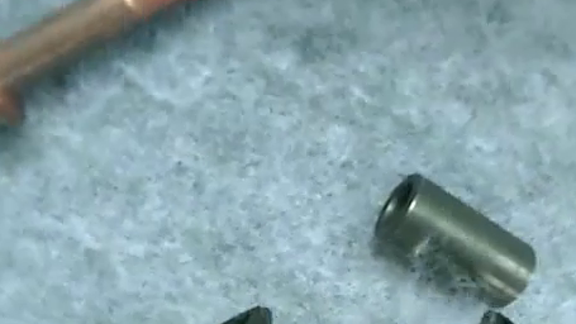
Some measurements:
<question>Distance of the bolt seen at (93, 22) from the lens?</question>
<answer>11.5 centimetres</answer>
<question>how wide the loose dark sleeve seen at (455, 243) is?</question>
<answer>1.8 centimetres</answer>
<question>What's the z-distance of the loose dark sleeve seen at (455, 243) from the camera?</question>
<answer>13.0 centimetres</answer>
